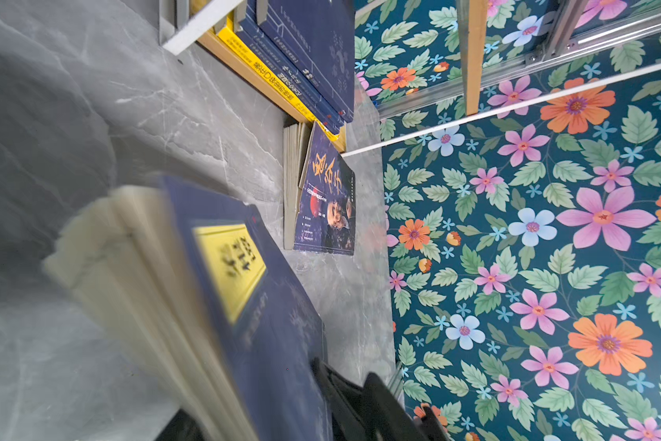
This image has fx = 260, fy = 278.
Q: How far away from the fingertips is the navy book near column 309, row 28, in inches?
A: 10.4 inches
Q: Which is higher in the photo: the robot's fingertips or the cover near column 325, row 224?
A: the cover near column 325, row 224
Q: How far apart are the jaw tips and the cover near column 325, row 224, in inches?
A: 12.0 inches
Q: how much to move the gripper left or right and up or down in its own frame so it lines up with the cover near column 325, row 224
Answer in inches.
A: right 2.0 inches; down 2.7 inches
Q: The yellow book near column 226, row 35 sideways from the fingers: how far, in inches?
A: left 1.8 inches
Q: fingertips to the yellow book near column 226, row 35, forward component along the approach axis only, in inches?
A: 7.0 inches
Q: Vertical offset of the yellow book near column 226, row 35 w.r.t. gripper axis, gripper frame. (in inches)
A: up 5.0 inches
